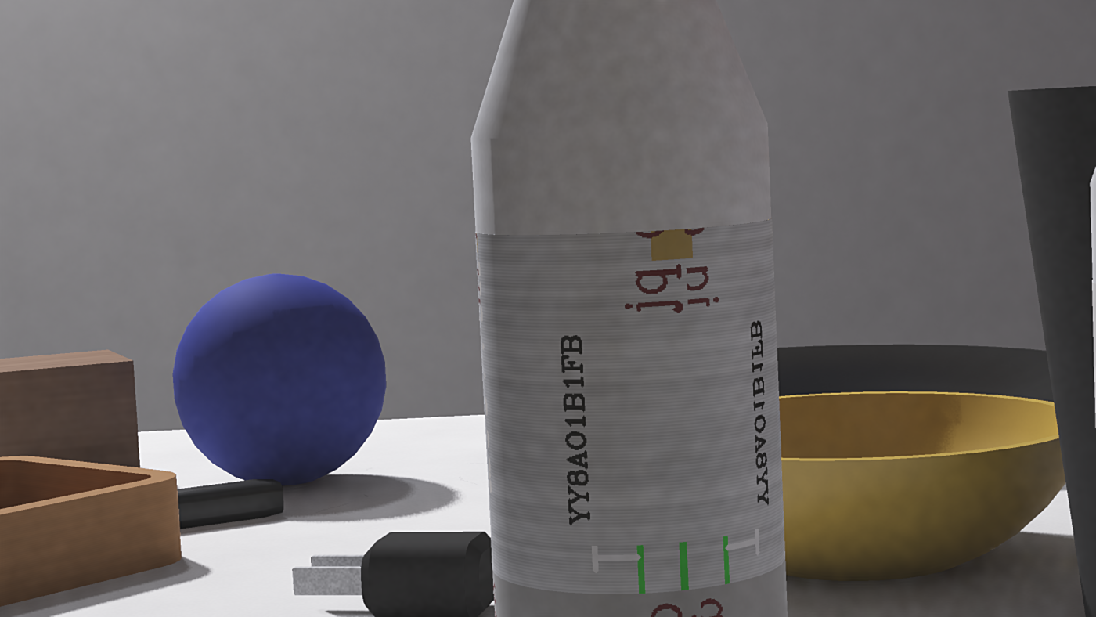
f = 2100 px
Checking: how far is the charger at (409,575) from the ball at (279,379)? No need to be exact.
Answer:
7 inches
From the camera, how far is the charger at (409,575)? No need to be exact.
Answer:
18 inches
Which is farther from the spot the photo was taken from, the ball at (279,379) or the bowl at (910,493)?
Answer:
the ball
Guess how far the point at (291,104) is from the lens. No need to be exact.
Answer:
134 inches
